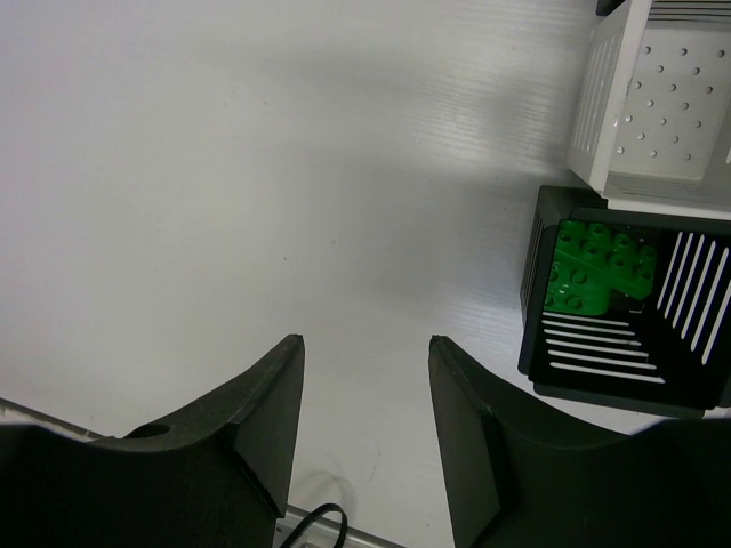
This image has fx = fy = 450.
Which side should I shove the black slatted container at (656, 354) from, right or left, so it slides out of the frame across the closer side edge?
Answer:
left
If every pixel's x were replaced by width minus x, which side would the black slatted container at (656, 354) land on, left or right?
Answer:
left
